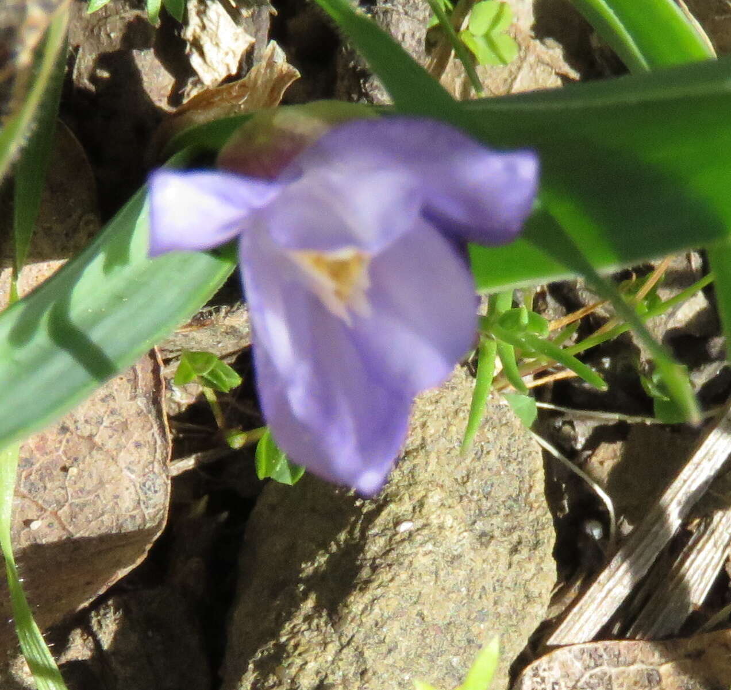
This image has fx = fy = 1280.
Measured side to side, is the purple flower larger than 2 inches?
no
